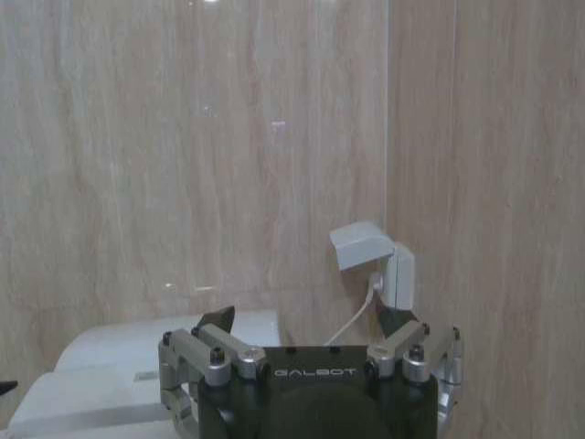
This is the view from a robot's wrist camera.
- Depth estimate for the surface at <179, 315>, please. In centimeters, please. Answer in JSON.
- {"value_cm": 71.1}
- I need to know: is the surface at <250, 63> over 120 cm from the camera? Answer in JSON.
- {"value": false}
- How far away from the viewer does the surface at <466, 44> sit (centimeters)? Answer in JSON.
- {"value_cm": 41.4}
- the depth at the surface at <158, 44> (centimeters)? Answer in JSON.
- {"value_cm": 62.3}
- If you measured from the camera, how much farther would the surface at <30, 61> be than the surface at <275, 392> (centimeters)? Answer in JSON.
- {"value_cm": 48.3}
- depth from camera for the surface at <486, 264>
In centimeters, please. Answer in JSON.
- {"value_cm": 38.7}
